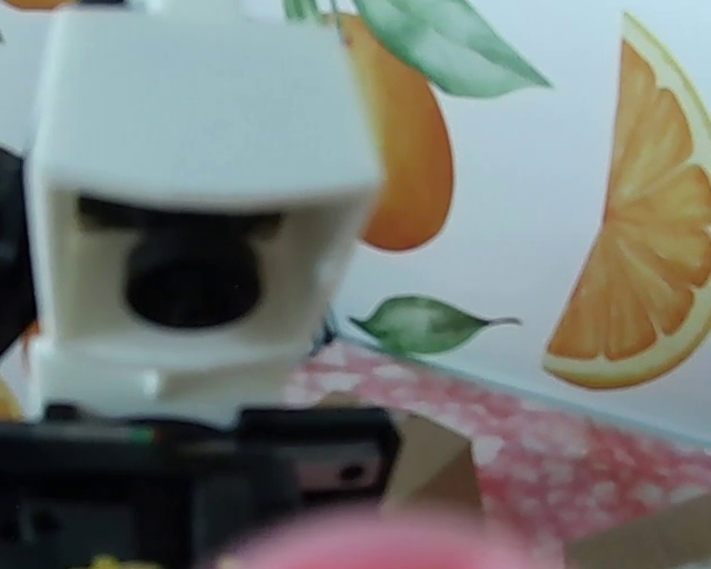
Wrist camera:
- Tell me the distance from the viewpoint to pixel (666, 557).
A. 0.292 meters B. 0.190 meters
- A
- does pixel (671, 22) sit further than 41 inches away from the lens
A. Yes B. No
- B
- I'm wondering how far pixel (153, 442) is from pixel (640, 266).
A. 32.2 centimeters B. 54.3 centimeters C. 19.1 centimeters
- B
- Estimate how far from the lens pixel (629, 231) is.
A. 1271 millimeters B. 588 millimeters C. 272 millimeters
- B
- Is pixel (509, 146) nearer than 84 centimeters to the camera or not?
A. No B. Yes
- B
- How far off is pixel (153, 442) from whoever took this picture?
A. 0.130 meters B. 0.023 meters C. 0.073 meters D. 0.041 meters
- A
